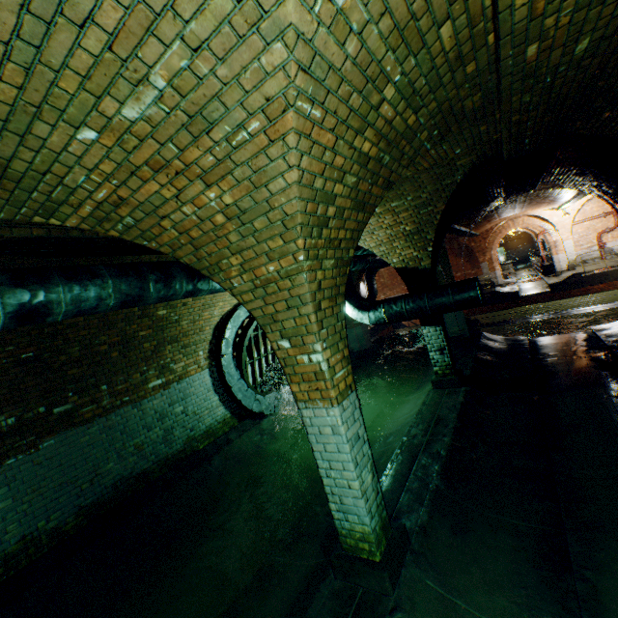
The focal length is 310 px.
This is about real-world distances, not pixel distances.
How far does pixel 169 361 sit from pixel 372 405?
5.43 metres

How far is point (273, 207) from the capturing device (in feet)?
7.42

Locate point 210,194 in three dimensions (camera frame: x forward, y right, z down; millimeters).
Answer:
(2297, -736, -851)

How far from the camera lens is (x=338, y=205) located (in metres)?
2.67

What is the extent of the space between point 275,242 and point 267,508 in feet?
16.4

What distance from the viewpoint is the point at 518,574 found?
10.0 ft

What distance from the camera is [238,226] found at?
248 centimetres

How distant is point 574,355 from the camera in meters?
8.16

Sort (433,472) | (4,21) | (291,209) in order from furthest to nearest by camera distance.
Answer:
(433,472), (291,209), (4,21)

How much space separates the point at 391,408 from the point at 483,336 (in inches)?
207

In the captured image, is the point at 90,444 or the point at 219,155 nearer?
the point at 219,155

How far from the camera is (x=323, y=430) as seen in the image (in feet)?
9.98

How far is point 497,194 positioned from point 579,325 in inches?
620

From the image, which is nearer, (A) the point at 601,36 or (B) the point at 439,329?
(A) the point at 601,36

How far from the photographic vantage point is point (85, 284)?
3523mm

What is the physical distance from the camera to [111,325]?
18.9 ft

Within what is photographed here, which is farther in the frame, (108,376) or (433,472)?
(108,376)

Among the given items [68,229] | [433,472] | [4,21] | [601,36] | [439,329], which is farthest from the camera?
[439,329]

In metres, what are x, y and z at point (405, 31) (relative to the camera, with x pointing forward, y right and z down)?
(1.86, 0.58, -1.67)

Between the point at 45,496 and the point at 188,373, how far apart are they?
10.1 feet

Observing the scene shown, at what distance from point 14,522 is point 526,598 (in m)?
6.55

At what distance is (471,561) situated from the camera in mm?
3207

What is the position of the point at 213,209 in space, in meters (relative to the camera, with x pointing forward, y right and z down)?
(2.40, -0.74, -0.78)
